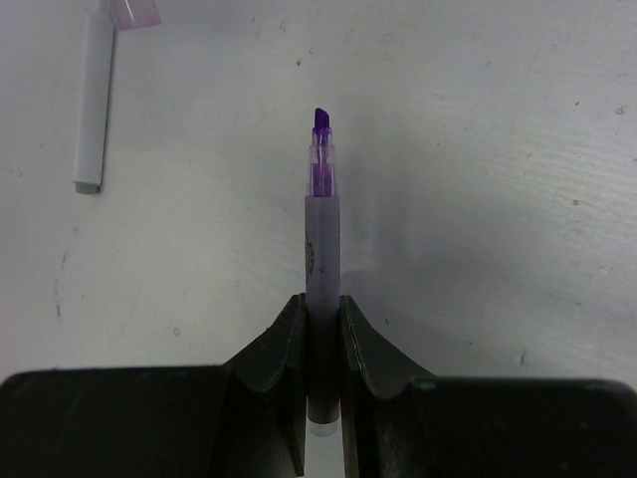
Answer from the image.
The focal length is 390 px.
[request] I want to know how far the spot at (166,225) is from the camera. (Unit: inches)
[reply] Somewhere near 7.9 inches.
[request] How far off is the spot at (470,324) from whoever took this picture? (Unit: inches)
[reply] About 5.6 inches from the camera.
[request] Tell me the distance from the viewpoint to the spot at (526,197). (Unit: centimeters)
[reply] 13.4 centimeters, roughly.
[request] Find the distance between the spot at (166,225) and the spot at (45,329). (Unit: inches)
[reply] About 4.9 inches, straight-line.
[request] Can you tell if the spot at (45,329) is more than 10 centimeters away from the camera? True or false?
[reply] True
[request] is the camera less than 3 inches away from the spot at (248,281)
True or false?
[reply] False
